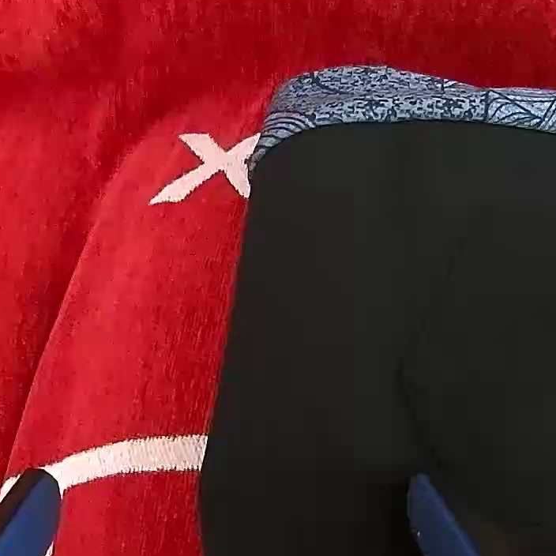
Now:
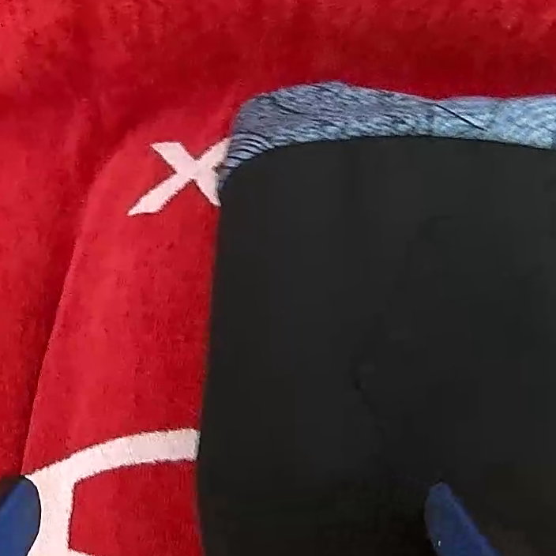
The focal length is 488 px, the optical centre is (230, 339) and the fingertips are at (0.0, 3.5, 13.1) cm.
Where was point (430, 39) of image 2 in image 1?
[475, 40]
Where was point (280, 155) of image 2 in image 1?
[322, 135]
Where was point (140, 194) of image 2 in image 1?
[163, 184]
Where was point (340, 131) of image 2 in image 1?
[388, 112]
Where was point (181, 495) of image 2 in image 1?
[183, 511]
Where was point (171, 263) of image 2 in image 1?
[191, 255]
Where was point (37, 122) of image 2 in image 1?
[58, 103]
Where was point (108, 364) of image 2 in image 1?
[113, 359]
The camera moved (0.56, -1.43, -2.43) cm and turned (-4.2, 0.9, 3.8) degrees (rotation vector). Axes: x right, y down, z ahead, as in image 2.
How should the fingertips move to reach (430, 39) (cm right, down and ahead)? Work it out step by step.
In image 1: (475, 40)
Lens distortion: too large to triangulate
Estimated depth: about 19.5 cm
Right of the camera: about 10.0 cm
Down from the camera: about -15.0 cm
Offset = (right, down, depth) - fingertips = (10.0, -15.0, 19.5) - (0.0, 3.5, 13.1) = (10.0, -18.5, 6.4) cm
Between the fingers? no
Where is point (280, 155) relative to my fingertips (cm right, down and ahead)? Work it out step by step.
In image 1: (322, 135)
Lens distortion: too large to triangulate
Estimated depth: about 15.6 cm
Right of the camera: about 1.7 cm
Down from the camera: about -6.2 cm
Offset = (right, down, depth) - fingertips = (1.7, -6.2, 15.6) - (0.0, 3.5, 13.1) = (1.7, -9.7, 2.5) cm
Between the fingers? no
